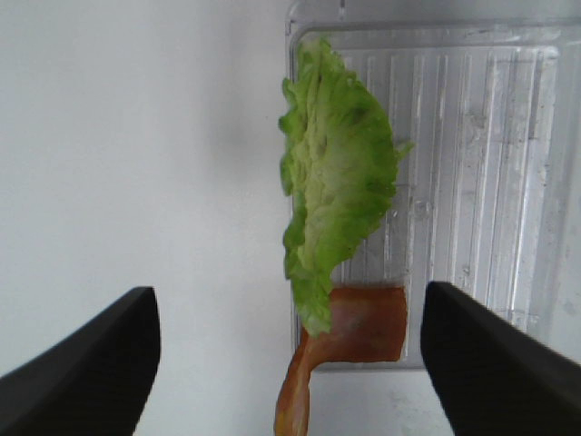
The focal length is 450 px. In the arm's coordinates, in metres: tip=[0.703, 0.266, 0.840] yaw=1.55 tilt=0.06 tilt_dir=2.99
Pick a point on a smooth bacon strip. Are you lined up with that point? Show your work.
Smooth bacon strip: at (369, 315)
Spot straight below the gripper: (283, 195)
Offset right in the image ≈ 0.047 m
Offset up in the image ≈ -0.063 m
Image right, in the arm's axes = (cos(yaw), sin(yaw)) = (cos(1.55), sin(1.55)) = (0.021, 1.000)
Image up, in the arm's axes = (-sin(yaw), cos(yaw)) = (-1.000, 0.021)
Move = offset right × image right + offset up × image up = 0.047 × (0.021, 1.000) + (-0.063) × (-1.000, 0.021) = (0.064, 0.046) m
Goal = tip + move = (0.703, 0.266) + (0.064, 0.046) = (0.767, 0.312) m
Length of the move = √(0.064² + 0.046²) = 0.079 m
Lined up (within 0.02 m)? 0.079 ≥ 0.02, so no
